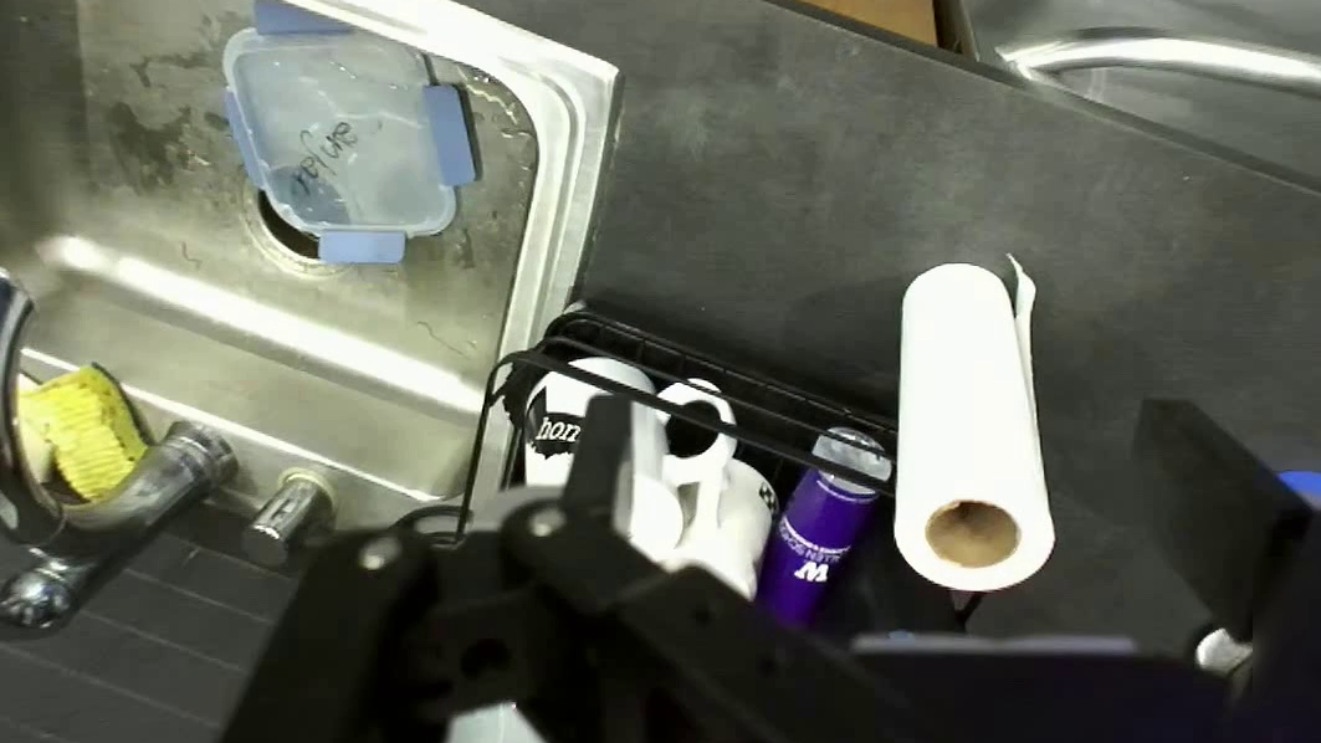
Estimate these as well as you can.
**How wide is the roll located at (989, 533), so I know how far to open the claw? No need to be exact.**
Approximately 6 centimetres.

